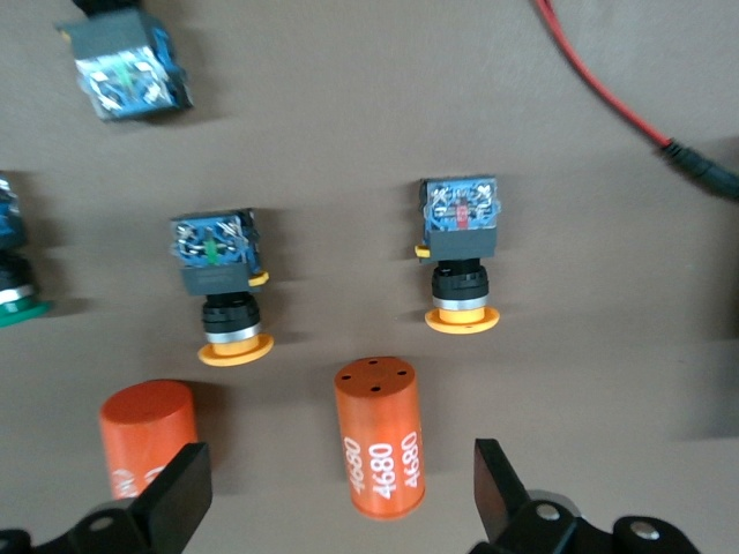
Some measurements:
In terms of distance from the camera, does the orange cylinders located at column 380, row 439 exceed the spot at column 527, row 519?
Yes.

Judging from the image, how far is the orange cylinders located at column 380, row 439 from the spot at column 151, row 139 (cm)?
19.3

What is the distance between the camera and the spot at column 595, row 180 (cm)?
23.4

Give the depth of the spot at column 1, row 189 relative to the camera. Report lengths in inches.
8.9

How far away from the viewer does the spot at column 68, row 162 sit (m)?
0.228

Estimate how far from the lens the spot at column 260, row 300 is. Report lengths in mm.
253

